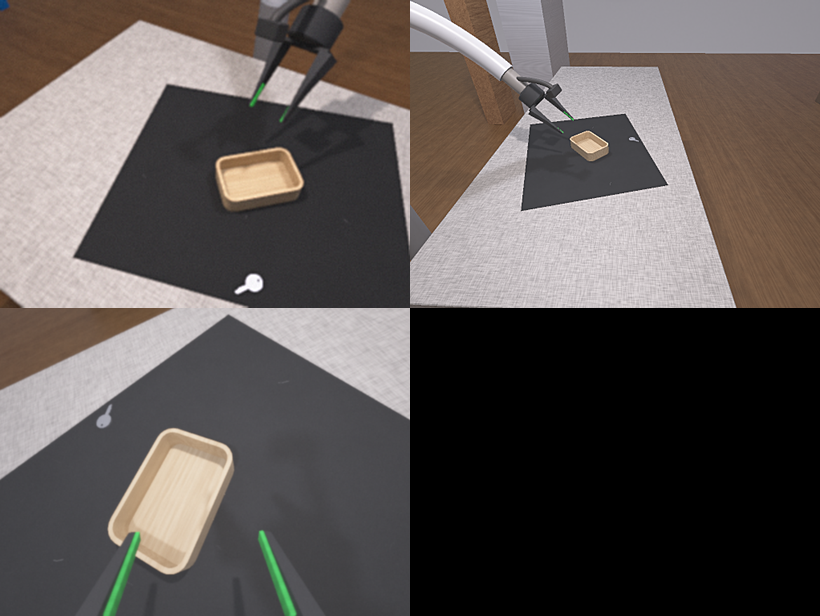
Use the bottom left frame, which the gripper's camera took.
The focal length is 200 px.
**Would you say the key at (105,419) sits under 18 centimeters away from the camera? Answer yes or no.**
no

